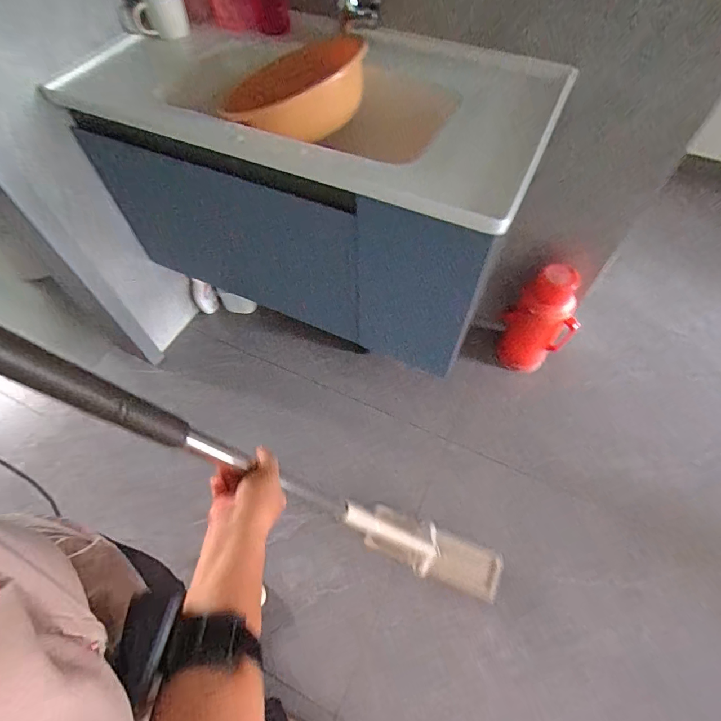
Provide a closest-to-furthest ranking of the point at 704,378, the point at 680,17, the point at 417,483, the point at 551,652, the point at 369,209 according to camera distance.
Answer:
the point at 369,209 < the point at 680,17 < the point at 551,652 < the point at 417,483 < the point at 704,378

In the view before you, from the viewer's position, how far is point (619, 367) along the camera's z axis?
150.6 cm

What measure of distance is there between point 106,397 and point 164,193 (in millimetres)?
943

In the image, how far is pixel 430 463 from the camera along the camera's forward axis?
1.334 meters

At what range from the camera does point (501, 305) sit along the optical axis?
1311mm

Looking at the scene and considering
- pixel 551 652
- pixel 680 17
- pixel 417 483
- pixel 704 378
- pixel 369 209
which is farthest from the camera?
pixel 704 378

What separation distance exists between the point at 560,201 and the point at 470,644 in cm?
117.1

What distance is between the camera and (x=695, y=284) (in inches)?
66.67

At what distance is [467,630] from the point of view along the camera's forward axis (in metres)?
1.039

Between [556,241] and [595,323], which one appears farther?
[595,323]

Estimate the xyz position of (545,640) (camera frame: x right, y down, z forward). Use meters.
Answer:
(0.465, 0.705, 1.034)

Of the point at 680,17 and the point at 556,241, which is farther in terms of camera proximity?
the point at 556,241

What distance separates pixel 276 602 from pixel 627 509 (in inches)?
39.83

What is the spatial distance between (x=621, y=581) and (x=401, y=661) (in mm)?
618

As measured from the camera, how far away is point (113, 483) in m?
1.287

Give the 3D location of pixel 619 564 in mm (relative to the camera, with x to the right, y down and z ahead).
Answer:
(701, 552, 1111)

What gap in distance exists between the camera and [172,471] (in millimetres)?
1307

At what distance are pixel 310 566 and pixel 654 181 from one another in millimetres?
1340

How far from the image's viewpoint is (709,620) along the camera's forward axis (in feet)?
3.567

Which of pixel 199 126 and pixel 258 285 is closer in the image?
pixel 199 126

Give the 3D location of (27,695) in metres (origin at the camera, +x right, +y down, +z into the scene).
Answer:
(-0.141, 0.142, 0.174)

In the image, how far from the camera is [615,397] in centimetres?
143.3

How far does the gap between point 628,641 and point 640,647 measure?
33 mm
